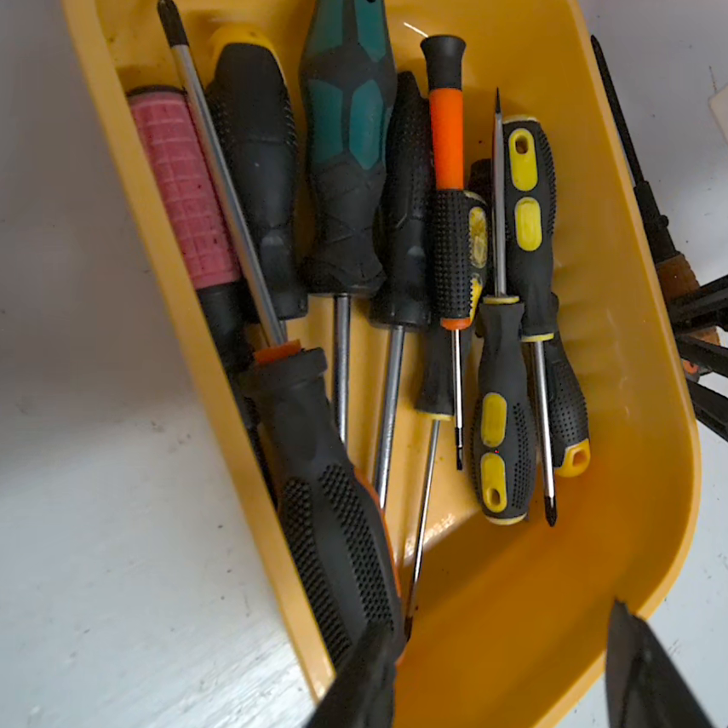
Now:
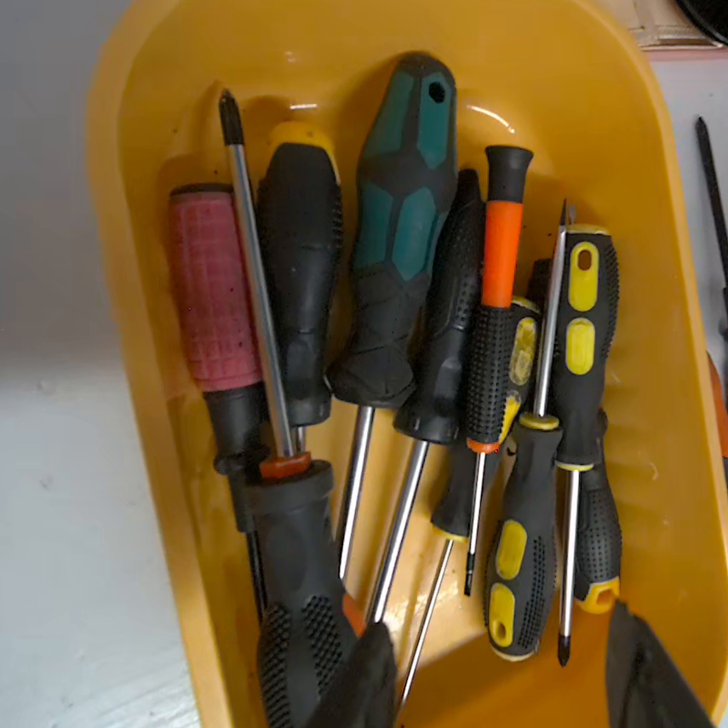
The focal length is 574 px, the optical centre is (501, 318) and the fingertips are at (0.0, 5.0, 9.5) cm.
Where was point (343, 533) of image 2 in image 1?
[338, 422]
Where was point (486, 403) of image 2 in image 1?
[455, 279]
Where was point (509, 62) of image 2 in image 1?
out of view
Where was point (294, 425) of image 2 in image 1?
[279, 316]
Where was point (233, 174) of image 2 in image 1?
[183, 75]
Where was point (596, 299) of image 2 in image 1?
[537, 179]
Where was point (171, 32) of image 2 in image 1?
out of view
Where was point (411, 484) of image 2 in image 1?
[394, 371]
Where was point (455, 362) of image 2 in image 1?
[419, 249]
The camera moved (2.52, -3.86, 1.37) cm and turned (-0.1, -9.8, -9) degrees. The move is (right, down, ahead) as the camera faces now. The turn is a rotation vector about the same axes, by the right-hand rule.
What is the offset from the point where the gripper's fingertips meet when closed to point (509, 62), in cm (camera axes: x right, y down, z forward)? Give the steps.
Match in image 1: out of view, so can't triangulate
Depth ~ 19.6 cm
Right of the camera ~ 0.3 cm
Down from the camera ~ -8.2 cm
From the fingertips = (right, down, depth) - fingertips = (0.3, -8.2, 19.6) - (0.0, 5.0, 9.5) = (0.3, -13.2, 10.1) cm
Between the fingers? no
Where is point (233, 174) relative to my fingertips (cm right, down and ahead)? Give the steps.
Match in image 1: (183, 75)
Lens distortion: small
With the camera's turn undone = (183, 75) rotated by (0.1, 9.8, 9) degrees = (339, 54)
Shift in y = 54 - 174 = -120 px
Pixels from centre = 54 - 318 = -264 px
Depth = (focal length * move down - pixels from centre * move ahead) / shift = (574 * (-3.86) - (-264) * 1.37) / (-120) = (-2215.64 - (-361.68)) / (-120) = -1853.96 / (-120) = 15.4 cm
Right of the camera ~ -7.2 cm
Down from the camera ~ -3.6 cm
From the fingertips = (right, down, depth) - fingertips = (-7.2, -3.6, 15.4) - (0.0, 5.0, 9.5) = (-7.2, -8.6, 5.9) cm
Between the fingers? no
